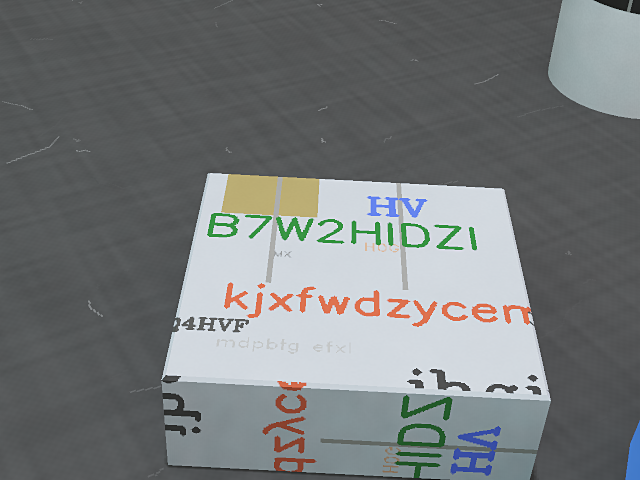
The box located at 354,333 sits 21.5 cm from the camera.
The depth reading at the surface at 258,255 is 23.6 cm.
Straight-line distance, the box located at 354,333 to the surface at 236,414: 3.2 cm.
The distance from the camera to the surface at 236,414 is 20.8 cm.
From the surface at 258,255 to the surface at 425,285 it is 4.1 cm.
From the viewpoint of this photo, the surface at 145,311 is 26.1 cm away.
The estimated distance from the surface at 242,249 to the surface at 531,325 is 7.2 cm.
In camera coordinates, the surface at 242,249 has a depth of 23.8 cm.
